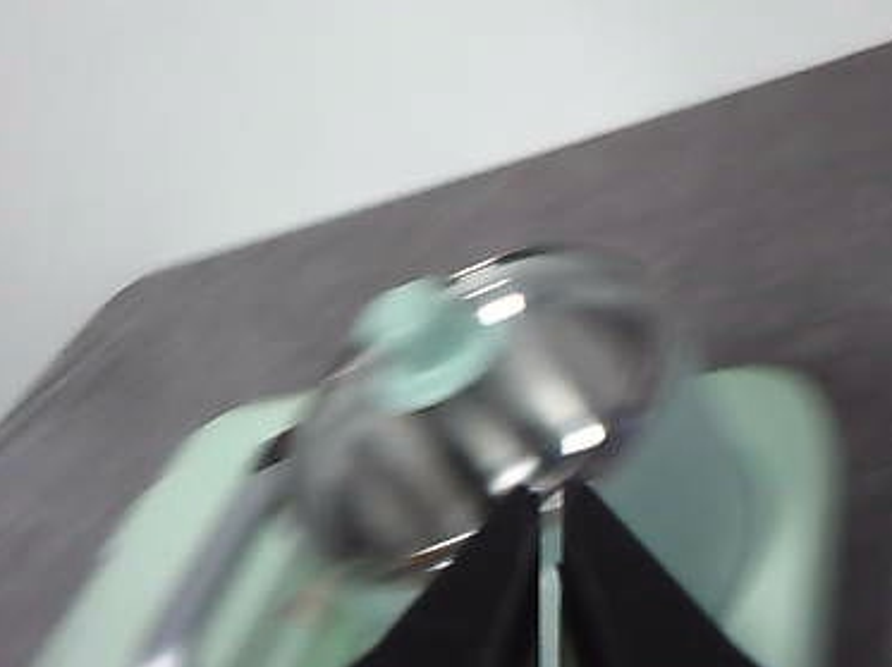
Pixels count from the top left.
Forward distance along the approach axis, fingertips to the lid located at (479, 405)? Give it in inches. about 9.2 in
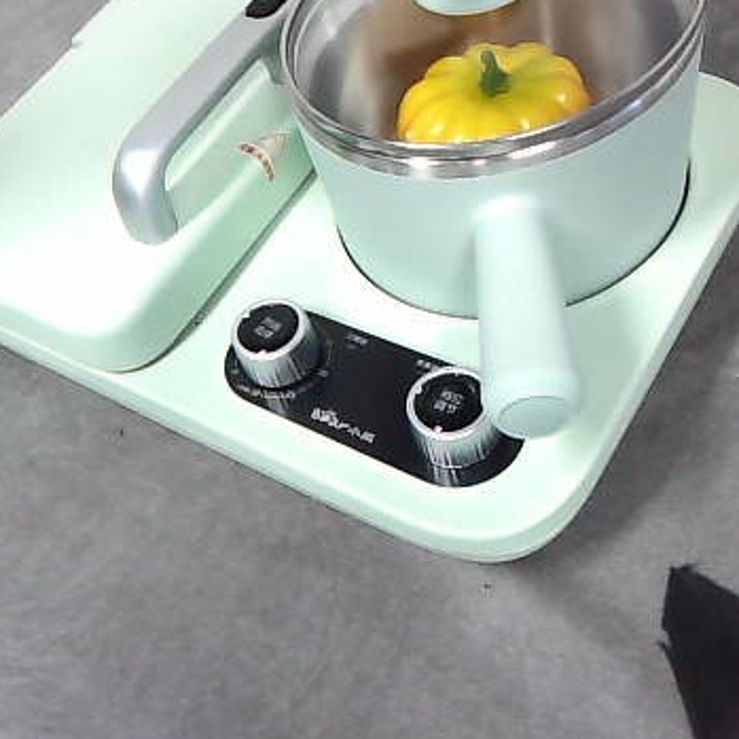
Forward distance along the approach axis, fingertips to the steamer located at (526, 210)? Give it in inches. about 9.0 in
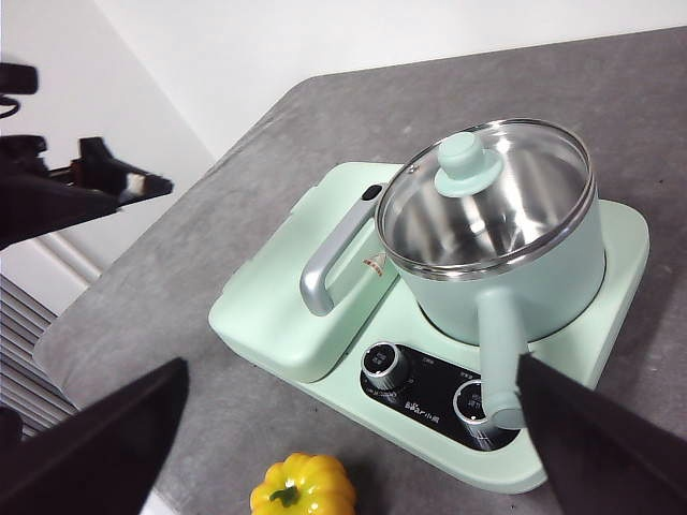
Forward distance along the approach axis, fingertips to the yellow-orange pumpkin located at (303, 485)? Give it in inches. about 6.7 in
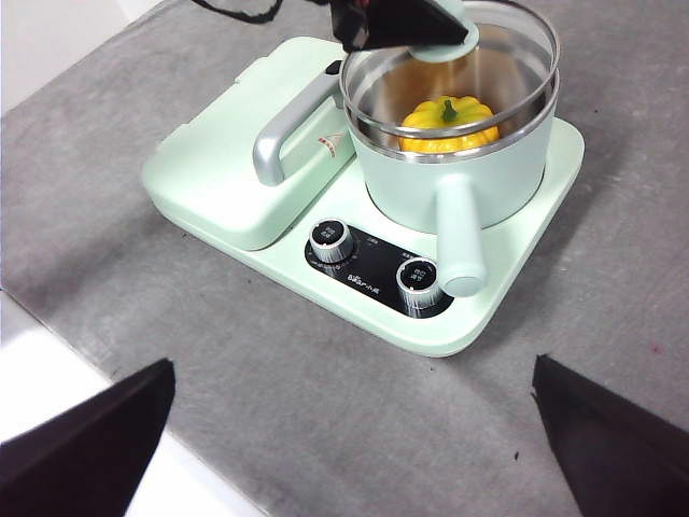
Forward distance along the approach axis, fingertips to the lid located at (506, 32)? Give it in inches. about 12.0 in
